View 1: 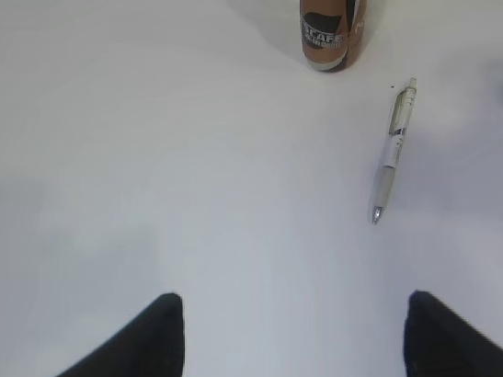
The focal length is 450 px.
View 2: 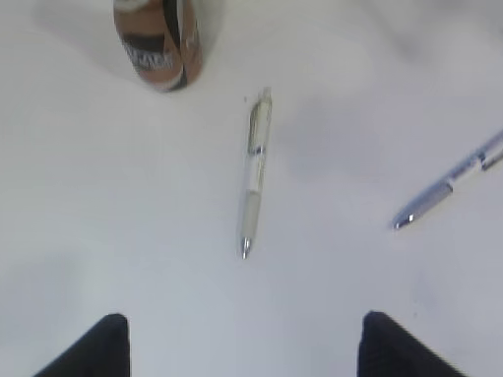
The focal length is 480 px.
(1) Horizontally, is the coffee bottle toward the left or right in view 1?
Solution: right
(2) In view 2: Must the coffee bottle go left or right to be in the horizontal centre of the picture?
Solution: right
